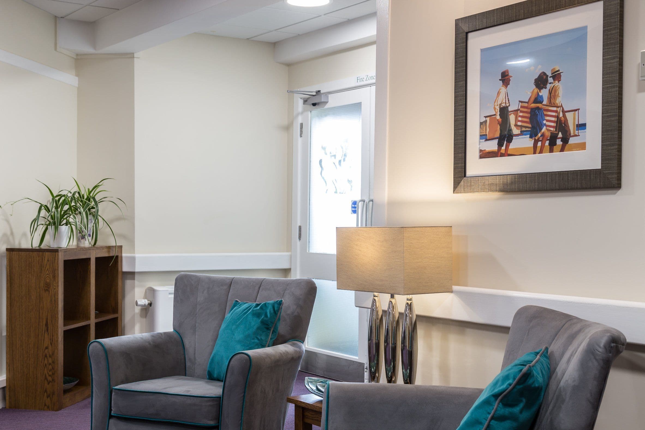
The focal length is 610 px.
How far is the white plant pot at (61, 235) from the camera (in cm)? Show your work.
Opposite edges: (47, 233), (71, 233)
Real size ≈ 15.5 cm
Size in pixels = 71 - 47 = 24 px
Depth = focal length * real size / size in pixels = 610 * 15.5 / 24 = 394.0 cm
